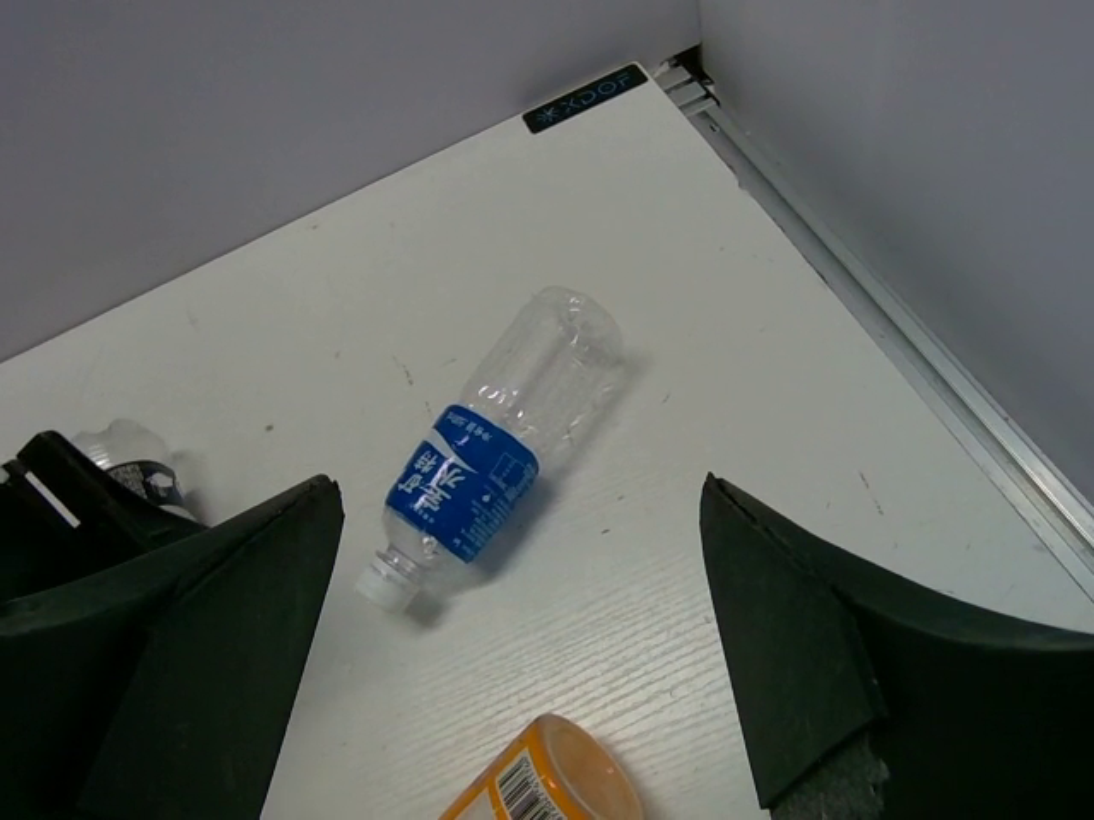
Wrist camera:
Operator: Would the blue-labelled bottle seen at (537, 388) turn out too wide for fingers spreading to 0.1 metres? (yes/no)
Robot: no
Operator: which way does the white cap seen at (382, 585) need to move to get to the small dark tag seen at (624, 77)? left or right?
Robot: right
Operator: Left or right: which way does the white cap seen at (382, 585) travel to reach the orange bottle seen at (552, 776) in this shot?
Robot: right
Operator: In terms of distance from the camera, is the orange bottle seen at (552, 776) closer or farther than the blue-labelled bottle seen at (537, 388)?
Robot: closer
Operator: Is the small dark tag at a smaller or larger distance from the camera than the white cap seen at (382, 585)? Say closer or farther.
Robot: farther
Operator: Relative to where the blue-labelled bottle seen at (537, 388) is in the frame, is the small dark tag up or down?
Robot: up
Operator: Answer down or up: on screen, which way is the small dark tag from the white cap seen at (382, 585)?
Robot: up
